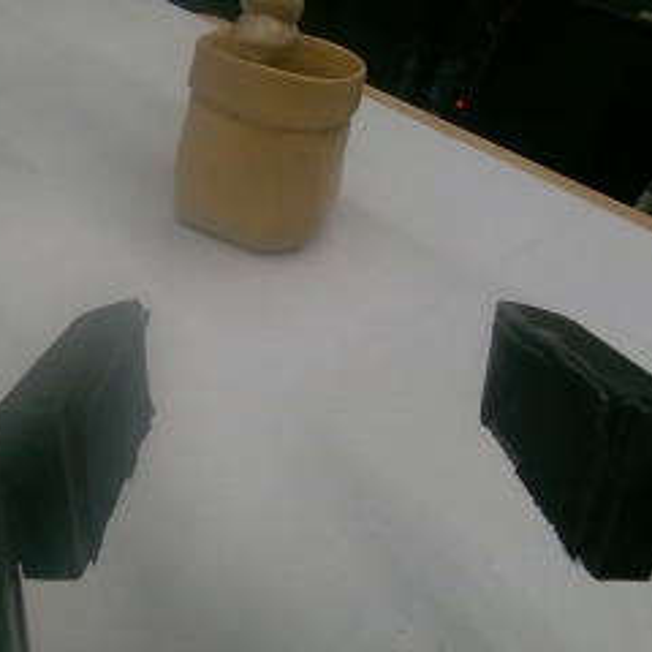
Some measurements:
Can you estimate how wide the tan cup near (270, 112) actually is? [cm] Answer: Approx. 6.4 centimeters.
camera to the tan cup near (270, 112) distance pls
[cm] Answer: Approx. 21.8 centimeters.
